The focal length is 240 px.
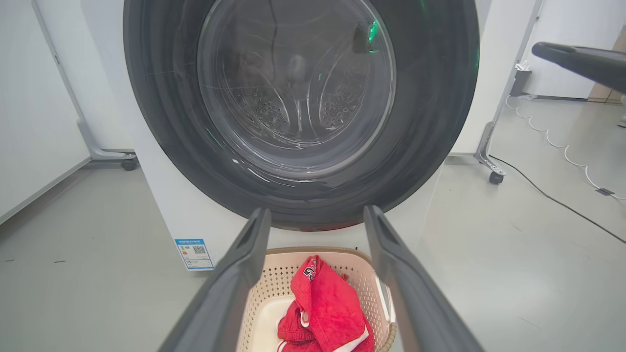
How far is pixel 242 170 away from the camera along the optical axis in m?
0.414

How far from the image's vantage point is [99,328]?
42.6 centimetres

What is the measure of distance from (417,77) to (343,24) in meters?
0.129

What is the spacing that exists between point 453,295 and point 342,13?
2.155 ft

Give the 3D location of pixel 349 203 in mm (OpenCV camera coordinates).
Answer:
(60, 31, 413)

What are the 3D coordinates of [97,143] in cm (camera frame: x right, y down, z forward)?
(-82.0, -15.8, 86.3)

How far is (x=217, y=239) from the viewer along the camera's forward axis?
53.4 cm

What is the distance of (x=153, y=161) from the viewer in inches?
16.23

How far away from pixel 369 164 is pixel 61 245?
0.761 metres

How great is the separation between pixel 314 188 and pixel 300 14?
26.3 centimetres

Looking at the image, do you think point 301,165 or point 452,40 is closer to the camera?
point 452,40

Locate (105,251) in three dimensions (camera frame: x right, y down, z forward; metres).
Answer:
(-0.514, 0.162, 0.561)

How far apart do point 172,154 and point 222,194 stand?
0.331ft

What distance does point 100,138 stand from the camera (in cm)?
84.6

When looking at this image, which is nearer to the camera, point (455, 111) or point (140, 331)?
point (455, 111)

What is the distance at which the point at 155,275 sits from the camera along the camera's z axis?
0.534m

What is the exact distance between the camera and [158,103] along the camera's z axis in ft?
1.101

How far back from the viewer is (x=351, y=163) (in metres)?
0.407

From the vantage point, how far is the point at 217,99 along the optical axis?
15.09 inches

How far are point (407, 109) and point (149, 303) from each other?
0.618 metres

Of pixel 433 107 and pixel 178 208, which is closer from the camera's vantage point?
pixel 433 107
